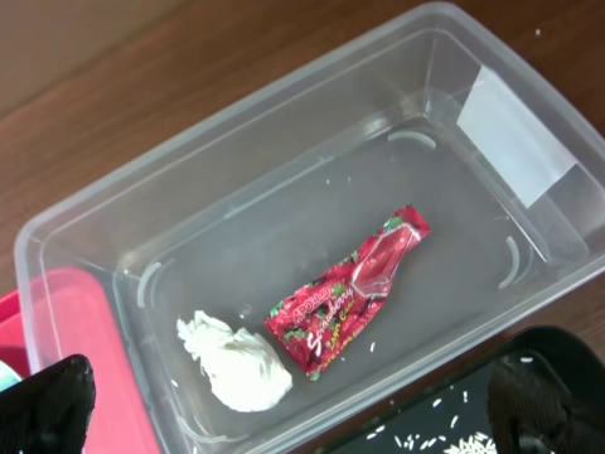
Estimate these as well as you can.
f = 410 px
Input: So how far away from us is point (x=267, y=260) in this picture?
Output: ~32 centimetres
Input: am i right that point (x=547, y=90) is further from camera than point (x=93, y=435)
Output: nope
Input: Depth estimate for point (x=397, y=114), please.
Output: ~34 centimetres
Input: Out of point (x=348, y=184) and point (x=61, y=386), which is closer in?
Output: point (x=61, y=386)
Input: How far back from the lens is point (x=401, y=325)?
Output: ~29 centimetres
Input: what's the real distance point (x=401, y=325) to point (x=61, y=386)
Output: ~24 centimetres
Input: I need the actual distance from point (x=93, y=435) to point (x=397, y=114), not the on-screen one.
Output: ~34 centimetres
